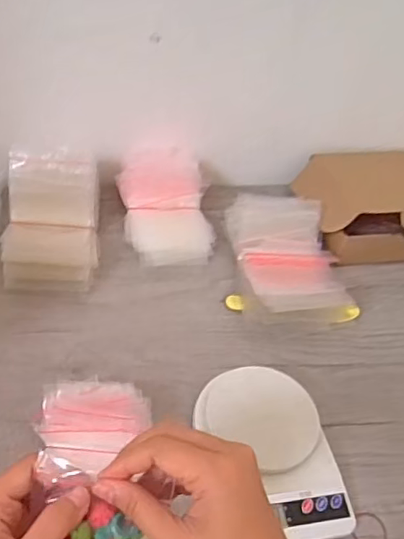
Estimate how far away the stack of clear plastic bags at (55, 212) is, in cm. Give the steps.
Opposite edges: (49, 152), (50, 290)
True span ~ 17.0 cm
Span in the image = sqrt((50 - 49)**2 + (290 - 152)**2) = 138 px
Focal length ~ 580 px
Depth = focal length * true span / span in the image = 580 * 17.0 / 138 = 71.4 cm
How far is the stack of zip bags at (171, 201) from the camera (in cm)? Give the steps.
Opposite edges: (148, 141), (174, 265)
True span ~ 16.3 cm
Span in the image = sqrt((174 - 148)**2 + (265 - 141)**2) = 127 px
Depth = focal length * true span / span in the image = 580 * 16.3 / 127 = 74.4 cm
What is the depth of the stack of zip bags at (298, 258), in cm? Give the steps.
Opposite edges: (226, 209), (357, 316)
True span ~ 21.0 cm
Span in the image = sqrt((357 - 226)**2 + (316 - 209)**2) = 169 px
Depth = focal length * true span / span in the image = 580 * 21.0 / 169 = 72.1 cm
